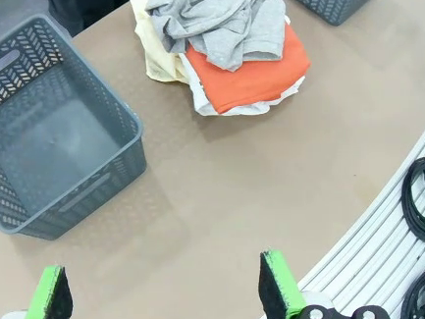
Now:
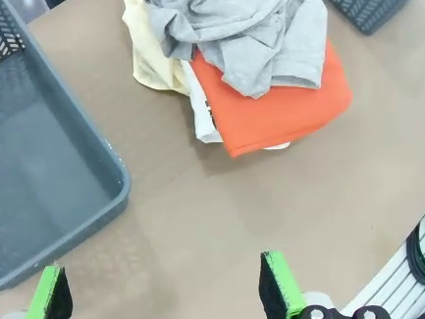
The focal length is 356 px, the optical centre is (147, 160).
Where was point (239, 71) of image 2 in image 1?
[218, 51]
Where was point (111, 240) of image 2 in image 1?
[135, 195]
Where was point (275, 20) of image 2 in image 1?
[242, 14]
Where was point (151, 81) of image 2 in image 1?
[160, 76]
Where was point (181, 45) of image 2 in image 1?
[177, 42]
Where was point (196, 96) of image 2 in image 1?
[193, 80]
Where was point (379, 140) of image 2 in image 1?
[352, 106]
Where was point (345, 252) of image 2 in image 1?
[330, 195]
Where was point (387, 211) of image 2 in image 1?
[366, 161]
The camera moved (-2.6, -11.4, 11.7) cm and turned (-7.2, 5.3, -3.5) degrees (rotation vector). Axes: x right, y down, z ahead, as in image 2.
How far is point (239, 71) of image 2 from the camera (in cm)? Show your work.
Same point in image 1: (218, 51)
Lens distortion: too large to triangulate
Estimated depth ≈ 33.4 cm
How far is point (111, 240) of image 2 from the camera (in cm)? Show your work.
Same point in image 1: (135, 195)
Lens distortion: small
With the camera's turn undone = (135, 195) rotated by (7.2, -5.3, 3.5) degrees = (101, 148)
Shift in y = 148 - 240 = -92 px
Pixels from centre = 148 - 160 = -12 px
Depth = (focal length * move down - pixels from centre * move ahead) / shift = (356 * (-11.4) - (-12) * 11.7) / (-92) = (-4058.4 - (-140.4)) / (-92) = -3918 / (-92) = 42.6 cm
